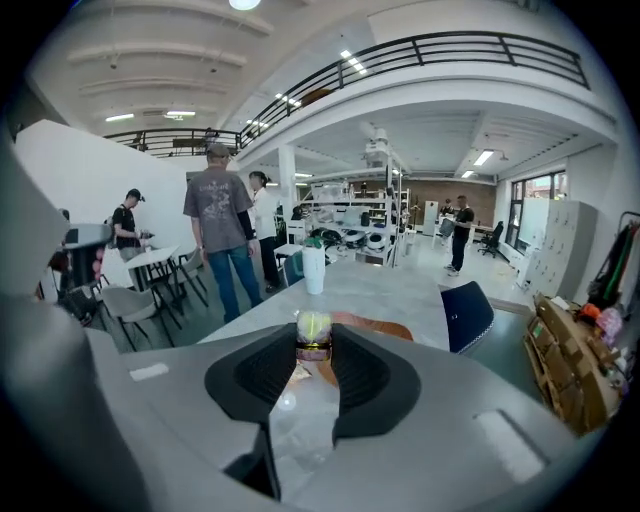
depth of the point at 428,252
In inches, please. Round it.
About 143 in.

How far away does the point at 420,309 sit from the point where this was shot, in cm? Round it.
About 50 cm.

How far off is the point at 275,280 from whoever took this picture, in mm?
About 2112 mm.

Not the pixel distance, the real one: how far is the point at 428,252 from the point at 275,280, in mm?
About 3983 mm.

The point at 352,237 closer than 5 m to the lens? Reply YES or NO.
YES.

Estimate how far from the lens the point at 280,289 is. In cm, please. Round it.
About 204 cm.

